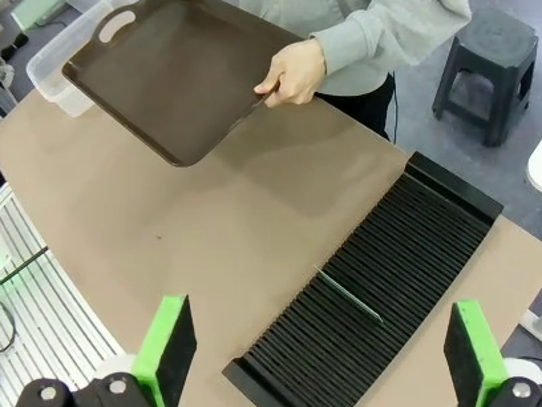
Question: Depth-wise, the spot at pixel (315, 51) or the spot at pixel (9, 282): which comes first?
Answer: the spot at pixel (315, 51)

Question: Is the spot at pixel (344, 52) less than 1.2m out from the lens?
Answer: yes

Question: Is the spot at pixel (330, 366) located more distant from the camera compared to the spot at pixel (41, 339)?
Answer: no

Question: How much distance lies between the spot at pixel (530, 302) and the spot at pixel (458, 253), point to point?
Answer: about 0.143m

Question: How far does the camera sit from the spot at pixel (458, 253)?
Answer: about 0.699m

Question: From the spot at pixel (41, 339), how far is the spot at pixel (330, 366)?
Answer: about 0.678m

